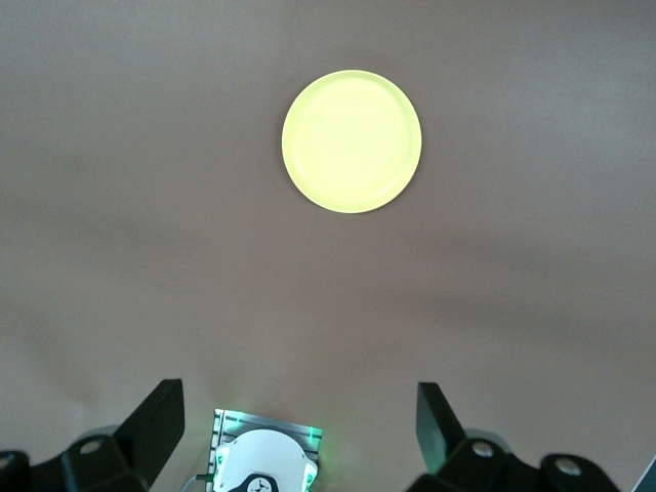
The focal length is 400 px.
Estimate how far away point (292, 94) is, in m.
0.53
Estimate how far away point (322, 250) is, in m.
0.59
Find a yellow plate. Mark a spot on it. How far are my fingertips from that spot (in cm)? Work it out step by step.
Where the fingertips would meet: at (304, 392), depth: about 16.4 cm
Yellow plate: at (352, 130), depth: about 53.5 cm
Forward = object depth - fingertip depth = 53.5 - 16.4 = 37.1 cm
Right of the fingertips: about 4.0 cm
Down from the fingertips: about -21.7 cm
Total distance = sqrt(forward^2 + right^2 + down^2) = sqrt(37.1^2 + 4.0^2 + (-21.7)^2) = 43.2 cm
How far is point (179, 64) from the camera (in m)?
0.52
